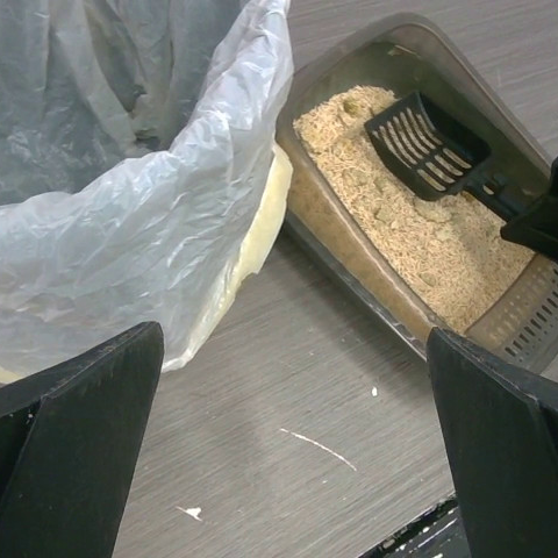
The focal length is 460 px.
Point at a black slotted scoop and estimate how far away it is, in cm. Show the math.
Location: (430, 151)
Edge pixels: (384, 111), (467, 182)
Size in pixels = √((467 - 384)² + (182 - 111)²) = 109 px
Physical size ≈ 11.9 cm
Depth = focal length × physical size / size in pixels = 460 × 11.9 / 109 = 50.2 cm
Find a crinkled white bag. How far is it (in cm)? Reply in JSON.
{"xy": [52, 93], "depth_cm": 34.5}
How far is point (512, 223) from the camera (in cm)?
42.0
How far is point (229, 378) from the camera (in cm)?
40.6
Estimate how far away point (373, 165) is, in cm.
47.5
